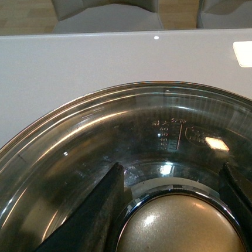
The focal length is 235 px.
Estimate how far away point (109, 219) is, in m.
0.074
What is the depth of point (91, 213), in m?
0.070
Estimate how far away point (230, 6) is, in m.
1.051
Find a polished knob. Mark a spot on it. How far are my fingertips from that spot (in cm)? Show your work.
Where the fingertips would meet: at (169, 170), depth ≈ 10.2 cm
Polished knob: at (176, 230), depth ≈ 7.4 cm
Ahead = object depth - fingertip depth = 7.4 - 10.2 = -2.8 cm
Right of the fingertips ≈ 0.0 cm
Down from the fingertips ≈ 1.3 cm
Straight-line distance = √(ahead² + right² + down²) = √((-2.8)² + 0.0² + 1.3²) = 3.1 cm
